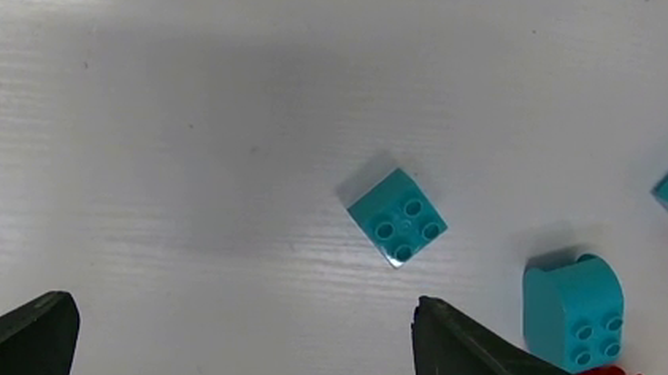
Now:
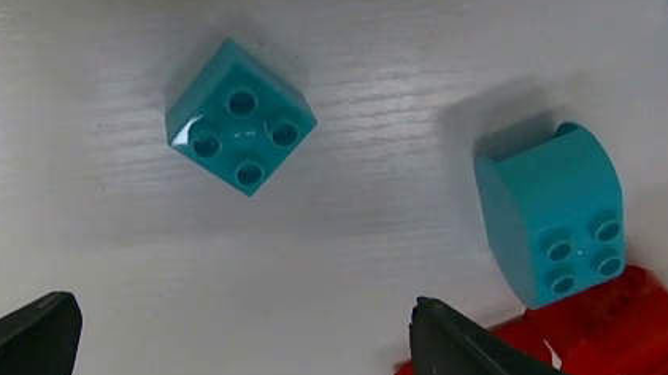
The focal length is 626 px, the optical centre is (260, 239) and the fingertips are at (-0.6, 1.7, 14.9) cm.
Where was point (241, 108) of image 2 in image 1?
[411, 211]
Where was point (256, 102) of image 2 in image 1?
[421, 209]
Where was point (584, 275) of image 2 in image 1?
[597, 354]
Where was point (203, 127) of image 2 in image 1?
[387, 219]
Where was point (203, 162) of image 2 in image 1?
[380, 241]
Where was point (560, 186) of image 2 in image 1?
[587, 290]
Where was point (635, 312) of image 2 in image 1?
out of view
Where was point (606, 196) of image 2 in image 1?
[614, 300]
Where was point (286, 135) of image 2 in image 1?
[432, 232]
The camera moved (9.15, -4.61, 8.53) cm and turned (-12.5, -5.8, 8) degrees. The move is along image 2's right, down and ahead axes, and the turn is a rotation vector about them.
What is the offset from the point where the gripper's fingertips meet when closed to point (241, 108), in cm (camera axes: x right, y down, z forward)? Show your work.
In image 1: (411, 211)
Lens distortion: small
Without the rotation = (411, 211) rotated by (12.5, 5.8, -8) degrees = (472, 40)
Shift in x = 472 - 241 = 231 px
Pixels from centre = 472 - 260 = 212 px
Depth = (focal length * move right - pixels from centre * move ahead) / shift = (626 * 9.15 - 212 * 8.53) / 231 = (5727.9 - 1808.36) / 231 = 3919.54 / 231 = 17.0 cm
Right of the camera = (x - centre x) * depth / focal length = (241 - 260) * 17.0 / 626 = -0.5 cm
Down from the camera = (y - centre y) * depth / focal length = (108 - 239) * 17.0 / 626 = -3.6 cm
Offset = (right, down, depth) - fingertips = (-0.5, -3.6, 17.0) - (-0.6, 1.7, 14.9) = (0.1, -5.3, 2.1) cm
Between the fingers? no
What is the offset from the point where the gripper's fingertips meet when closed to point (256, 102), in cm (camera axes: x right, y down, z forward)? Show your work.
In image 1: (421, 209)
Lens distortion: small
Without the rotation = (421, 209) rotated by (12.5, 5.8, -8) degrees = (482, 37)
Shift in x = 482 - 256 = 226 px
Pixels from centre = 482 - 260 = 222 px
Depth = (focal length * move right - pixels from centre * move ahead) / shift = (626 * 9.15 - 222 * 8.53) / 226 = (5727.9 - 1893.66) / 226 = 3834.24 / 226 = 17.0 cm
Right of the camera = (x - centre x) * depth / focal length = (256 - 260) * 17.0 / 626 = -0.1 cm
Down from the camera = (y - centre y) * depth / focal length = (102 - 239) * 17.0 / 626 = -3.7 cm
Offset = (right, down, depth) - fingertips = (-0.1, -3.7, 17.0) - (-0.6, 1.7, 14.9) = (0.5, -5.4, 2.1) cm
Between the fingers? no
